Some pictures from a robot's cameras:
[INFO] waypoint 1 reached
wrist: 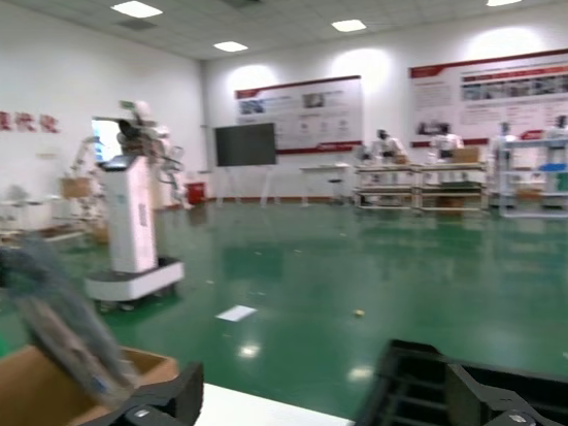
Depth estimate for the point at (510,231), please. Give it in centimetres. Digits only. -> 491
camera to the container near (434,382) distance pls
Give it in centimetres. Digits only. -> 51
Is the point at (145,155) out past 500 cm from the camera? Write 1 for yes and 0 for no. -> 0
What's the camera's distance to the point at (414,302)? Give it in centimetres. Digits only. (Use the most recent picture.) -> 296
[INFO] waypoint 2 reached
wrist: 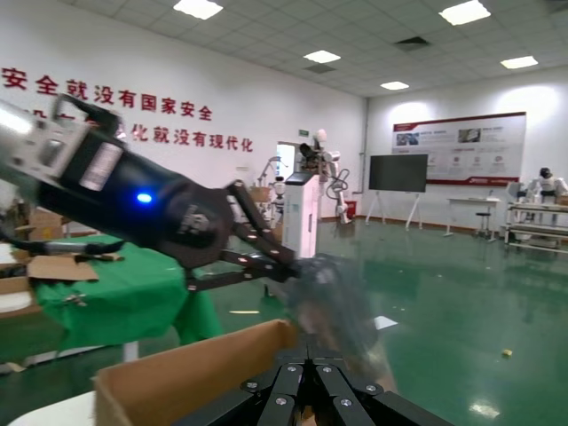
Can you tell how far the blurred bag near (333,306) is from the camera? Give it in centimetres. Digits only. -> 30
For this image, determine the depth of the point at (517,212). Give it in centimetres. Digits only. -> 562
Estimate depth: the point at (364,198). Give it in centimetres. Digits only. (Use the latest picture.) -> 797
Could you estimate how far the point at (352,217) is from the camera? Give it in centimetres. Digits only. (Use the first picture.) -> 643
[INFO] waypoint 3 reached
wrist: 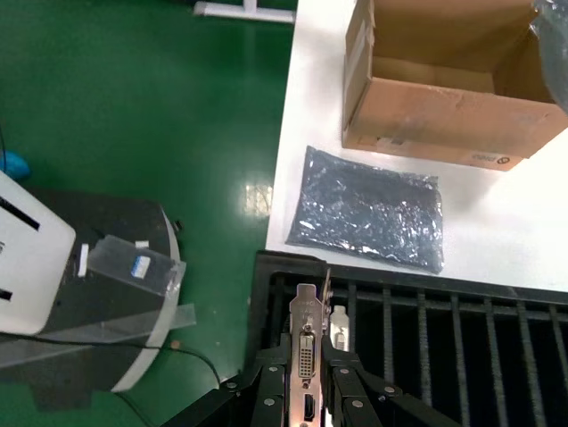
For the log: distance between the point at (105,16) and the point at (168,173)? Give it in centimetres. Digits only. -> 92
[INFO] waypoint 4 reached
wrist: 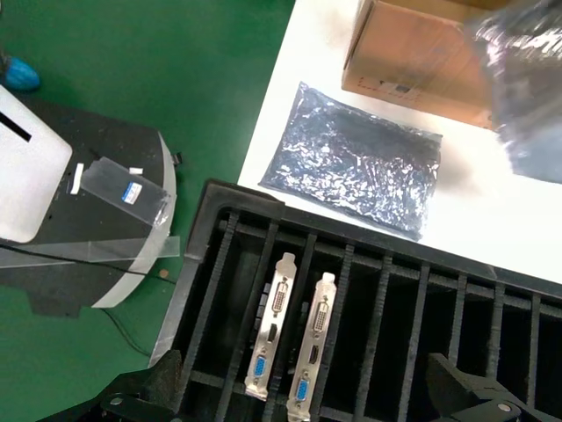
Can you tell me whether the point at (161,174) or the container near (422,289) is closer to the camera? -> container near (422,289)
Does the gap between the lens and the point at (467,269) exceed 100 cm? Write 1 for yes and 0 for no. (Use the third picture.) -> 0
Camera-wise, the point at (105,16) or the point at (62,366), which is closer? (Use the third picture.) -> point at (62,366)
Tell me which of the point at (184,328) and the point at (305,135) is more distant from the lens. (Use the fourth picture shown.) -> point at (305,135)
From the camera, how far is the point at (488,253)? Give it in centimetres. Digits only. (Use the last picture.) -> 48
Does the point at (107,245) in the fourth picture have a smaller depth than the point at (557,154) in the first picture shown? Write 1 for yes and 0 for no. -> 1
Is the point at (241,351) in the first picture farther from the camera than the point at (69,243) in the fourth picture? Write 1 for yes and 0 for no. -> 1
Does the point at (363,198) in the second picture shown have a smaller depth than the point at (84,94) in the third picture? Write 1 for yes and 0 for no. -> 0
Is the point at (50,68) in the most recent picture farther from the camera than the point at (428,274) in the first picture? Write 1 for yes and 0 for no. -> 0
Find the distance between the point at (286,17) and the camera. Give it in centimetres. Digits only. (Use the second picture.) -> 475
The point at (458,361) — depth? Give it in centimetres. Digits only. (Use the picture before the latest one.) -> 37
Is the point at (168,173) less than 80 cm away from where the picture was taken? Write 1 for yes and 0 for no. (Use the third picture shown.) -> 0
